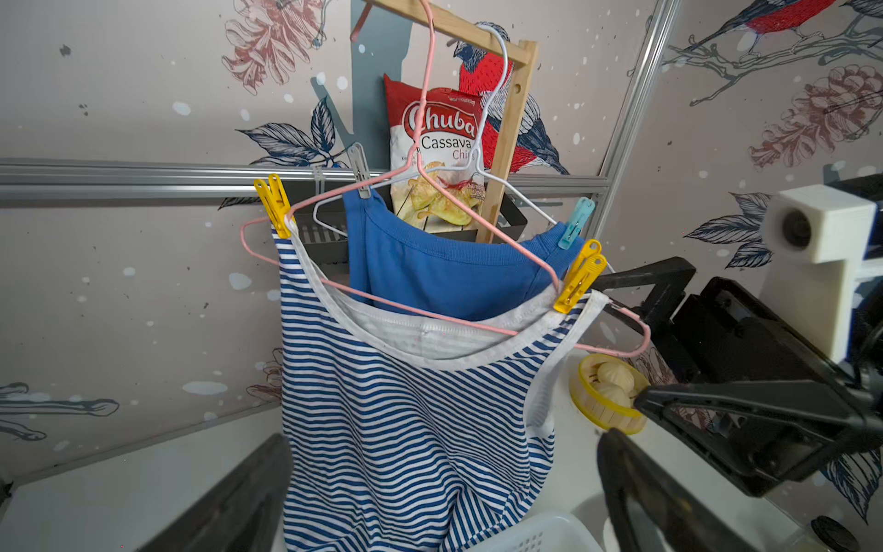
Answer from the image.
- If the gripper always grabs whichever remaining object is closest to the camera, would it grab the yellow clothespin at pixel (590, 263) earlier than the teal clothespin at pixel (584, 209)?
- yes
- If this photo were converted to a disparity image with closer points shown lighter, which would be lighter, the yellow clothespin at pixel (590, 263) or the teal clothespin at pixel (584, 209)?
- the yellow clothespin
